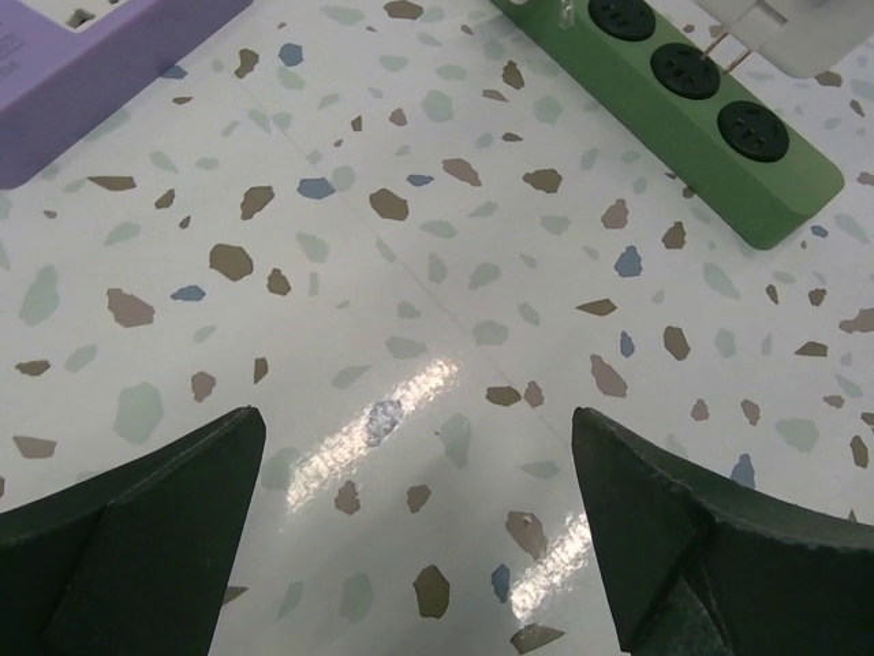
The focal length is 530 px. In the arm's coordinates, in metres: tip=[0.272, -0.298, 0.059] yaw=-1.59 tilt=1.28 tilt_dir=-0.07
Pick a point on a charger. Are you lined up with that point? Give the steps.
Charger: at (802, 34)
Going straight down, the gripper lands at: (402, 457)
Offset right in the image ≈ 0.148 m
Offset up in the image ≈ 0.153 m
Image right, in the arm's axes = (cos(yaw), sin(yaw)) = (cos(-1.59), sin(-1.59)) = (-0.019, -1.000)
Image up, in the arm's axes = (-sin(yaw), cos(yaw)) = (1.000, -0.019)
Move = offset right * image right + offset up * image up = 0.148 * (-0.019, -1.000) + 0.153 * (1.000, -0.019) = (0.150, -0.151) m
Target = tip + move = (0.272, -0.298) + (0.150, -0.151) = (0.422, -0.449) m
Distance to move = sqrt(0.150^2 + (-0.151)^2) = 0.213 m
Lined up (within 0.02 m)? 0.213 >= 0.02, so no
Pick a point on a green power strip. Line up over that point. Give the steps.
Green power strip: at (766, 201)
Going straight down, the gripper lands at: (402, 457)
Offset right in the image ≈ 0.164 m
Offset up in the image ≈ 0.117 m
Image right, in the arm's axes = (cos(yaw), sin(yaw)) = (cos(-1.59), sin(-1.59)) = (-0.019, -1.000)
Image up, in the arm's axes = (-sin(yaw), cos(yaw)) = (1.000, -0.019)
Move = offset right * image right + offset up * image up = 0.164 * (-0.019, -1.000) + 0.117 * (1.000, -0.019) = (0.114, -0.166) m
Target = tip + move = (0.272, -0.298) + (0.114, -0.166) = (0.386, -0.464) m
Distance to move = sqrt(0.114^2 + (-0.166)^2) = 0.201 m
Lined up to begin with (within 0.02 m)? 0.201 >= 0.02, so no
